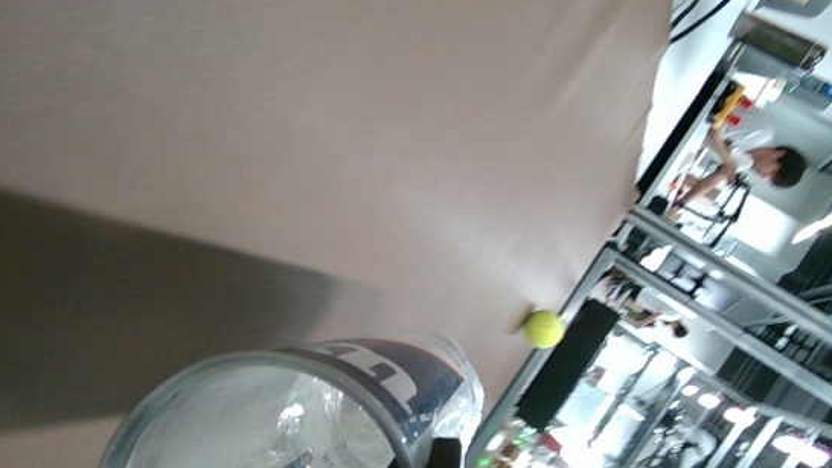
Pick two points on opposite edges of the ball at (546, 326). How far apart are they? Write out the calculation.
Real size ~ 6.7 cm
Edges: (530, 342), (557, 316)
Size in the image = sqrt((557 - 530)**2 + (342 - 316)**2) = 37 px
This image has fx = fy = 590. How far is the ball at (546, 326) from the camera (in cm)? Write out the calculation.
Depth = focal length * real size / size in the image = 590 * 6.7 / 37 = 106.8 cm
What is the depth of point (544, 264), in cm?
87.8
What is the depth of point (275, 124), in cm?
20.4
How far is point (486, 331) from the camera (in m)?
0.79
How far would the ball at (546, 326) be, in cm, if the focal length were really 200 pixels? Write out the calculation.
Depth = focal length * real size / size in the image = 200 * 6.7 / 37 = 36.2 cm
